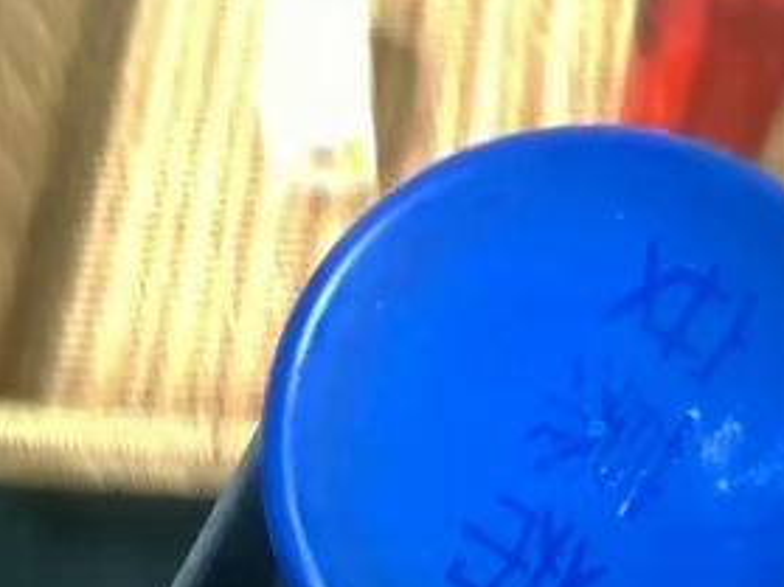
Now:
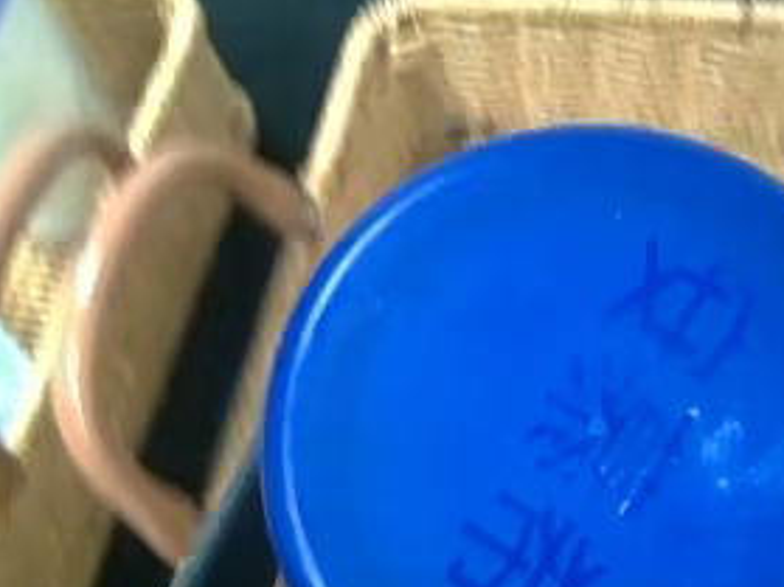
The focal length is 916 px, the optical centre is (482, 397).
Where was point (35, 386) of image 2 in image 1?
out of view
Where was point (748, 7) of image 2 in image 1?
out of view
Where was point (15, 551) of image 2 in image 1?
out of view
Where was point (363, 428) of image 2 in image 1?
moved
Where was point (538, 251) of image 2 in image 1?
moved
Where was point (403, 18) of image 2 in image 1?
out of view
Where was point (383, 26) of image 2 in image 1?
out of view
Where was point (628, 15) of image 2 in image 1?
out of view
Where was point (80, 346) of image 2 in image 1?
out of view
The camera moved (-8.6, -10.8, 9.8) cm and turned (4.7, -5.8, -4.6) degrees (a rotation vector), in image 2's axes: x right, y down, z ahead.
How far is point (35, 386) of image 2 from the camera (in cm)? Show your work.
Match in image 1: out of view, so can't triangulate
Estimated depth ~ 27.5 cm
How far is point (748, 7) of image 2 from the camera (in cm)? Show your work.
Match in image 1: out of view, so can't triangulate
Estimated depth ~ 30.4 cm
